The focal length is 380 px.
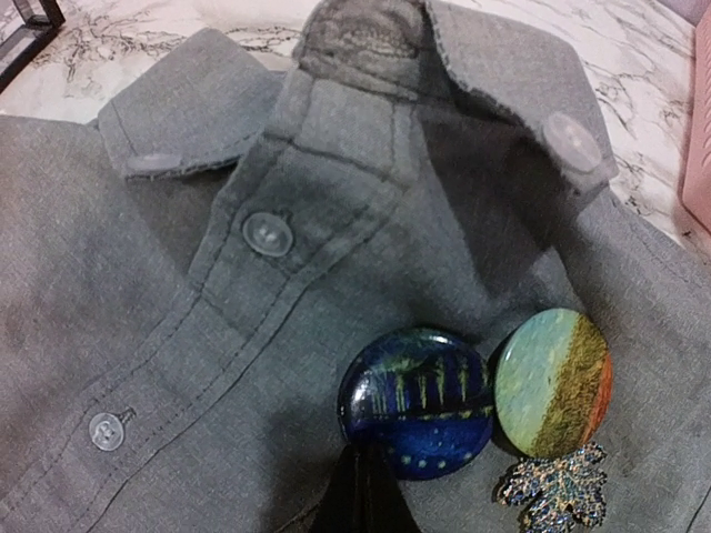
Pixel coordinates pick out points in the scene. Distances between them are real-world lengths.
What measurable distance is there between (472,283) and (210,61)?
100 mm

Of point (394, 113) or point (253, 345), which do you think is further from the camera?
point (253, 345)

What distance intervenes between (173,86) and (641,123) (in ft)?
0.694

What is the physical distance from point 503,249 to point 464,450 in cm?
5.4

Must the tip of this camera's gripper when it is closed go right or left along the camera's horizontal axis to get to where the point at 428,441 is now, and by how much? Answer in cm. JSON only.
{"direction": "right", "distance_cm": 1.7}

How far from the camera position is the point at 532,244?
0.310ft

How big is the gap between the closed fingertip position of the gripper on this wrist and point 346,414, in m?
0.014

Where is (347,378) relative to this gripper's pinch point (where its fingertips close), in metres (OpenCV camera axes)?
(-0.004, -0.023, 0.004)

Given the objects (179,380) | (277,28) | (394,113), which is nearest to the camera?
(394,113)

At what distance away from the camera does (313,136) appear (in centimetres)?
6.8

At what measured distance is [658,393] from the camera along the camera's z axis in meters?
0.089

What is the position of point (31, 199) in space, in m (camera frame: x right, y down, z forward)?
(-0.095, -0.019, 0.081)

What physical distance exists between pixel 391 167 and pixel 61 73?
0.758 ft

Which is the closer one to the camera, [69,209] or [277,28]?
[69,209]

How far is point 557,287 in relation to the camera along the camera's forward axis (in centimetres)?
9.9

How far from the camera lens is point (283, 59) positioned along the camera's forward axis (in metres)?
0.157

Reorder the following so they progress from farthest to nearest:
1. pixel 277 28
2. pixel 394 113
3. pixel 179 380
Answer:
pixel 277 28, pixel 179 380, pixel 394 113

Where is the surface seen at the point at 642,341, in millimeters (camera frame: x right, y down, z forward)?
(86, 23, 91)

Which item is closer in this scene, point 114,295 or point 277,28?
point 114,295

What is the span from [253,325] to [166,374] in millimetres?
31

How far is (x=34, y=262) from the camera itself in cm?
8.1

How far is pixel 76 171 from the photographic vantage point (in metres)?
0.087

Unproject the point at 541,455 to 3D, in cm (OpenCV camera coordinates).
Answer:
(5.1, 5.3, 8.8)

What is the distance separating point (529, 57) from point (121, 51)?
21.3cm

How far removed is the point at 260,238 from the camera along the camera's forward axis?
0.084 metres

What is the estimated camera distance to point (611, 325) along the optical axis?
95mm

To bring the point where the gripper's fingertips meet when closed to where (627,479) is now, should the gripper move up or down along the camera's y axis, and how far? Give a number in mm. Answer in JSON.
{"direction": "down", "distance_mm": 19}
